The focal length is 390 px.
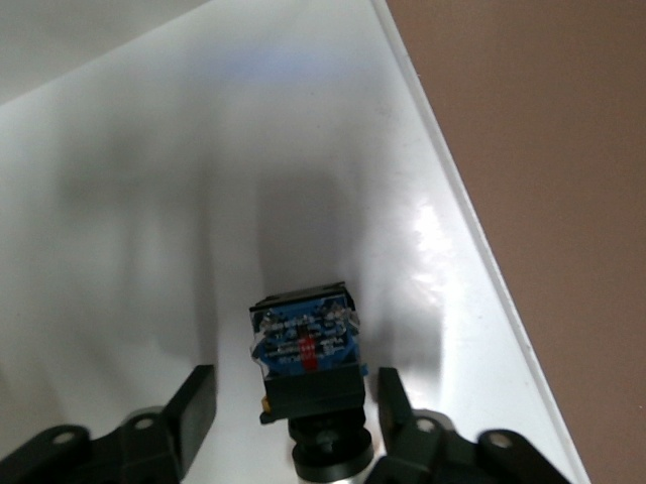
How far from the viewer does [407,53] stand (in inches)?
9.77

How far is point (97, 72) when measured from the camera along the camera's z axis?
0.531 feet

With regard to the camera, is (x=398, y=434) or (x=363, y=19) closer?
(x=398, y=434)

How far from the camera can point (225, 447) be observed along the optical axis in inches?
6.62

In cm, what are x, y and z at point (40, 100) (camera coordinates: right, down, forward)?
(-12.1, -6.1, 16.4)

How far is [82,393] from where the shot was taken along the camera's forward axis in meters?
0.17

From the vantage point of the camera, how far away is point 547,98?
0.777 ft

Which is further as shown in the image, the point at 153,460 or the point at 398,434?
the point at 398,434

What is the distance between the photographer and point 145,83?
0.16m

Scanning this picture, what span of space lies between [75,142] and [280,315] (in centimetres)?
11.7

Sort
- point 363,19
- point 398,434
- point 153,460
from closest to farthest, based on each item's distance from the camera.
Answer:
1. point 153,460
2. point 398,434
3. point 363,19

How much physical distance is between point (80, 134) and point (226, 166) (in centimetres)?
6.5

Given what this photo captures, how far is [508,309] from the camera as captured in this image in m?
0.16

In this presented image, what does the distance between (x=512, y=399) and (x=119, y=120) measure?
20.0cm

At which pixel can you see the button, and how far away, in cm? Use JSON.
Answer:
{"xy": [305, 352], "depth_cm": 13.1}

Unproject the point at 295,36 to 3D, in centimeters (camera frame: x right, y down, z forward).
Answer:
(-1.2, -8.2, 15.4)

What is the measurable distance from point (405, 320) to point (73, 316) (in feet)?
0.47

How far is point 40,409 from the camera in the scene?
0.17 m
